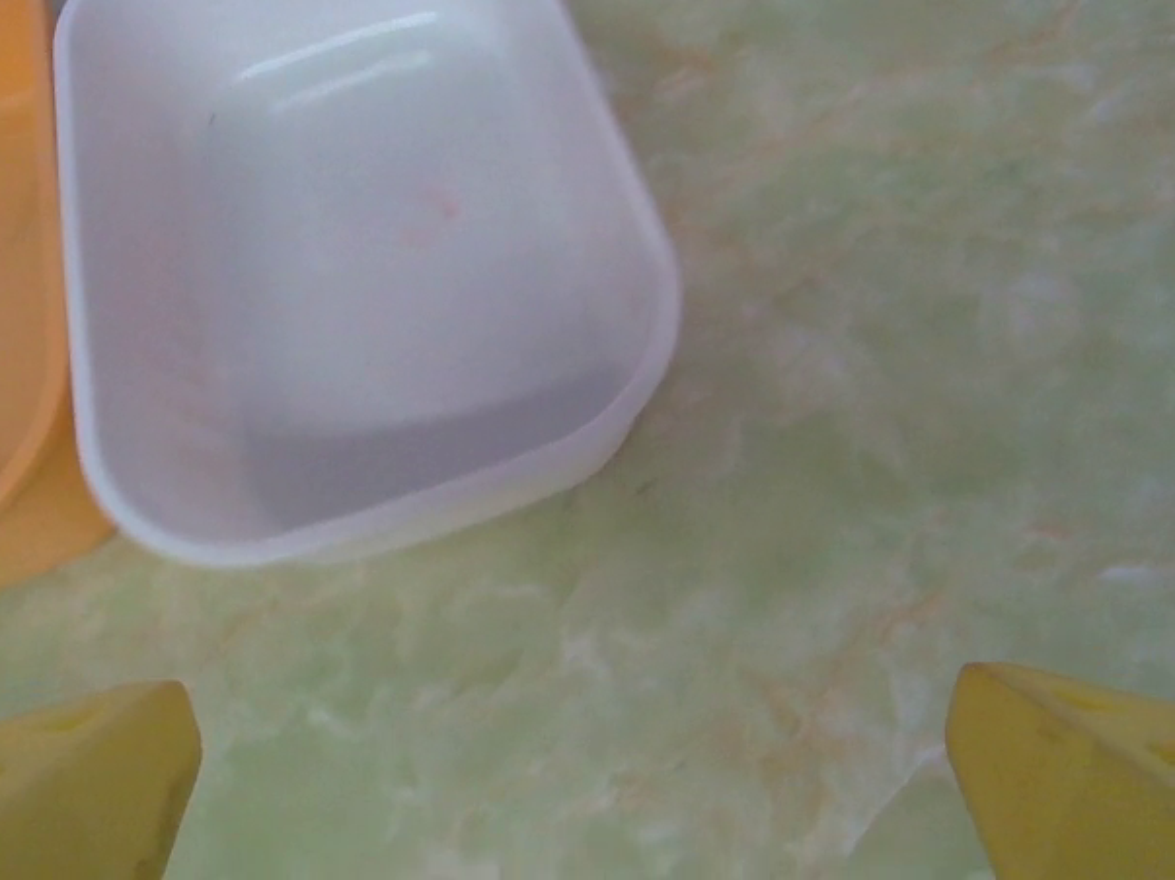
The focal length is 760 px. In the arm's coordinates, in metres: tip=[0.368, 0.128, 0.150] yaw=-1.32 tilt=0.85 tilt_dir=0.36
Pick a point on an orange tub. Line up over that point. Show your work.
Orange tub: pixel (12, 511)
Going straight down, the gripper lands at: (630, 726)
Error right in the picture ≈ -0.158 m
Error up in the picture ≈ 0.056 m
Picture right, in the arm's axes = (cos(yaw), sin(yaw)) = (cos(-1.32), sin(-1.32)) = (0.248, -0.969)
Picture up, in the arm's axes = (-sin(yaw), cos(yaw)) = (0.969, 0.248)
Move = error right × picture right + error up × picture up = -0.158 × (0.248, -0.969) + 0.056 × (0.969, 0.248) = (0.015, 0.167) m
Goal = tip + move = (0.368, 0.128) + (0.015, 0.167) = (0.383, 0.295) m
Distance to move = √(0.015² + 0.167²) = 0.168 m
Lined up already (within 0.02 m)? 0.168 ≥ 0.02, so no
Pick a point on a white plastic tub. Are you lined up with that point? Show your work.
White plastic tub: pixel (371, 265)
Going straight down, the gripper lands at: (630, 726)
Error right in the picture ≈ -0.086 m
Error up in the picture ≈ 0.160 m
Picture right, in the arm's axes = (cos(yaw), sin(yaw)) = (cos(-1.32), sin(-1.32)) = (0.248, -0.969)
Picture up, in the arm's axes = (-sin(yaw), cos(yaw)) = (0.969, 0.248)
Move = error right × picture right + error up × picture up = -0.086 × (0.248, -0.969) + 0.160 × (0.969, 0.248) = (0.134, 0.123) m
Goal = tip + move = (0.368, 0.128) + (0.134, 0.123) = (0.502, 0.251) m
Distance to move = √(0.134² + 0.123²) = 0.182 m
Lined up (within 0.02 m)? 0.182 ≥ 0.02, so no
